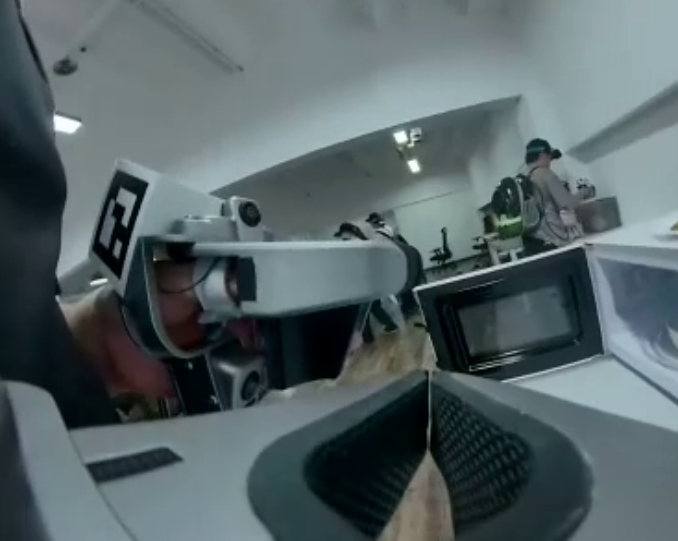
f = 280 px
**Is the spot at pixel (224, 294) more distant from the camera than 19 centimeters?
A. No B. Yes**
A. No

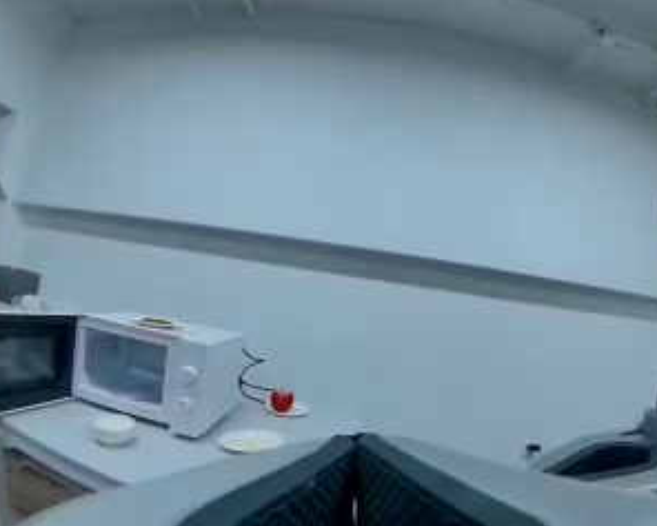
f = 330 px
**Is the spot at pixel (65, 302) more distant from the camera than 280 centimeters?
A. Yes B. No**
B. No

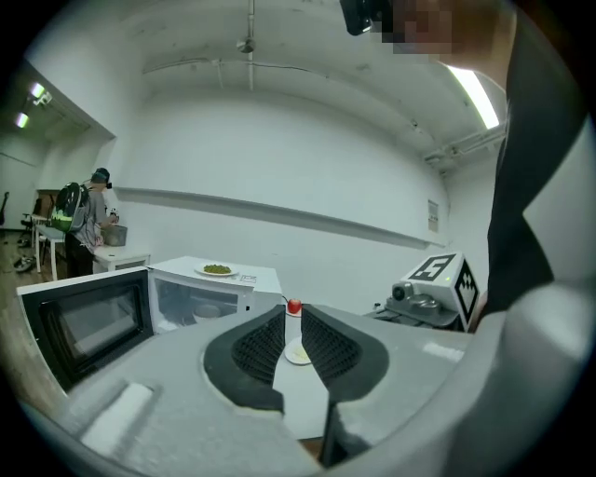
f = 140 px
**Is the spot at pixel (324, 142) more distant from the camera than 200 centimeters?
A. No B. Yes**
A. No

